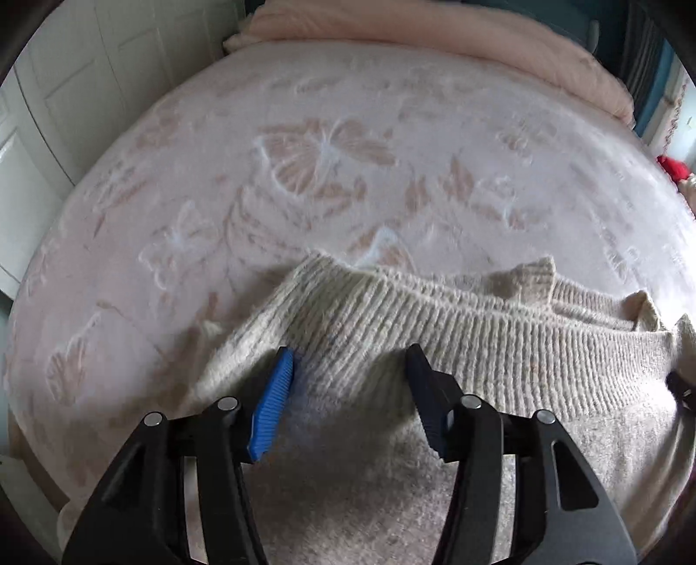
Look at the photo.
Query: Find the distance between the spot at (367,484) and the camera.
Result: 8.5 centimeters
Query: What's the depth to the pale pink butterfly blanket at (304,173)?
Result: 18.9 centimeters
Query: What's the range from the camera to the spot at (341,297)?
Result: 12.5 centimeters
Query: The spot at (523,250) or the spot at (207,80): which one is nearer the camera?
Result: the spot at (523,250)
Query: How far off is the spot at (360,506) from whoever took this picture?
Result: 8.0 centimeters
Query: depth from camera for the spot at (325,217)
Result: 16.5 centimeters
